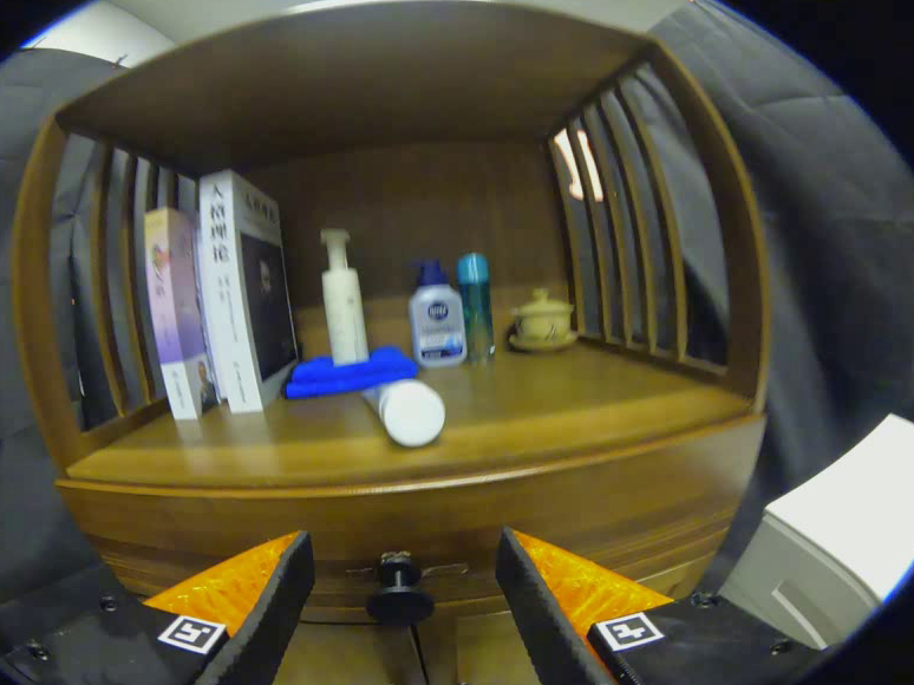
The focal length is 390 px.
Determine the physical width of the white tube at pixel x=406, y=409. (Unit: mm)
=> 39mm
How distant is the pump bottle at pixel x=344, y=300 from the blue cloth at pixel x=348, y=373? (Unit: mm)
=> 102mm
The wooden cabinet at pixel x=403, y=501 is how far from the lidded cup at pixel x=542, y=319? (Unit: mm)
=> 329mm
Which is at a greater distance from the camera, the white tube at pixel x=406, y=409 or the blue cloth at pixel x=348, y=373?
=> The blue cloth
